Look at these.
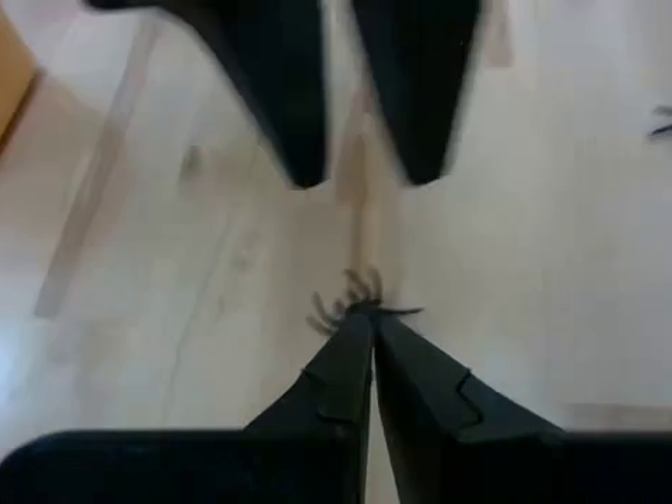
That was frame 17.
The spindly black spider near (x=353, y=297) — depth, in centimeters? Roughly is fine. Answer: 15cm
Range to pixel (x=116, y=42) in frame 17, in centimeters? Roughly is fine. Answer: 22cm
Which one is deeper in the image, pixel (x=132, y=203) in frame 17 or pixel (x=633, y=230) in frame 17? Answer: Pixel (x=132, y=203) in frame 17
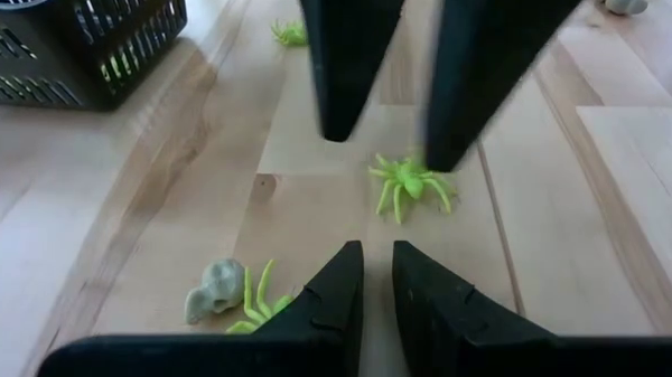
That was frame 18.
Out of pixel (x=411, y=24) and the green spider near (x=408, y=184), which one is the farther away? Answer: Pixel (x=411, y=24)
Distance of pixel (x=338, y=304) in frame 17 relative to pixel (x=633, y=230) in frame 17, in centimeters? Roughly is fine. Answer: 10cm
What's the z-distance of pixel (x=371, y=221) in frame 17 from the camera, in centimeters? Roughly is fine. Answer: 16cm
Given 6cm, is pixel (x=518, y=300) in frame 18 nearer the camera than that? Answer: No
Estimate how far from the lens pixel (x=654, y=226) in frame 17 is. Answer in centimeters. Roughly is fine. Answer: 14cm
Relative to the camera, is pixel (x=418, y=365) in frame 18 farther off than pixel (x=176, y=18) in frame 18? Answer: No
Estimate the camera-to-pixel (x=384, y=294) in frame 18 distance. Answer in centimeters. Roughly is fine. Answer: 11cm
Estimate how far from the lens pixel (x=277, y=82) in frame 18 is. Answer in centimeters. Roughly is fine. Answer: 18cm
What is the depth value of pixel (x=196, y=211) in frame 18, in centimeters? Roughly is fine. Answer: 13cm
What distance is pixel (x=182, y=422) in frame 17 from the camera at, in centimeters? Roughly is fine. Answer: 14cm
